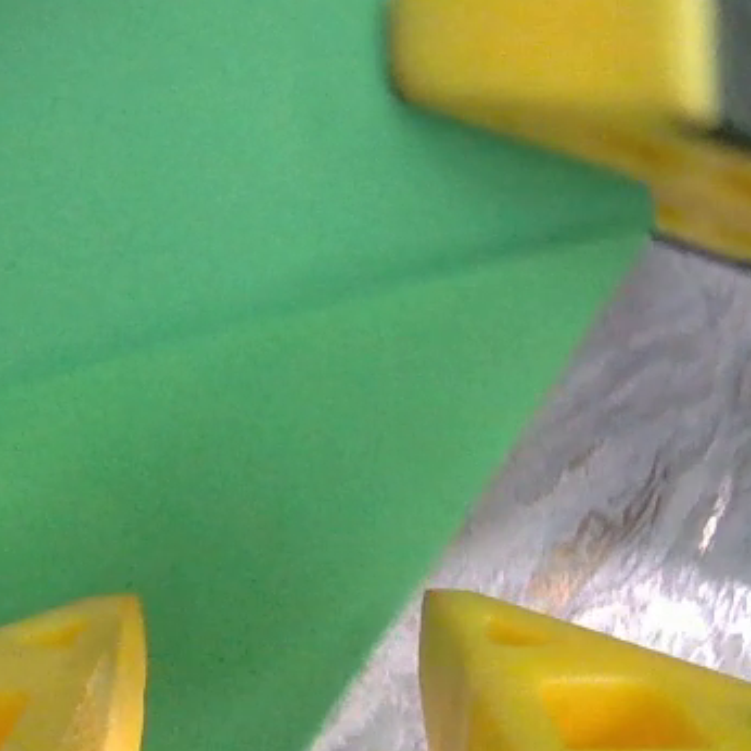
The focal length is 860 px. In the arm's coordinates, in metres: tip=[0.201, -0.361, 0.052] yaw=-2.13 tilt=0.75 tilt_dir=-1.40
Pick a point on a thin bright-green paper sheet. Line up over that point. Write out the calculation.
Thin bright-green paper sheet: pixel (209, 320)
Going straight down, the gripper lands at: (196, 600)
Offset right in the picture ≈ -0.001 m
Offset up in the picture ≈ 0.035 m
Picture right, in the arm's axes = (cos(yaw), sin(yaw)) = (cos(-2.13), sin(-2.13)) = (-0.531, -0.848)
Picture up, in the arm's axes = (-sin(yaw), cos(yaw)) = (0.848, -0.531)
Move = offset right * picture right + offset up * picture up = -0.001 * (-0.531, -0.848) + 0.035 * (0.848, -0.531) = (0.030, -0.018) m
Target = tip + move = (0.201, -0.361) + (0.030, -0.018) = (0.231, -0.379) m
Distance to move = sqrt(0.030^2 + (-0.018)^2) = 0.035 m
Lined up before the move (within 0.02 m)? 0.035 >= 0.02, so no
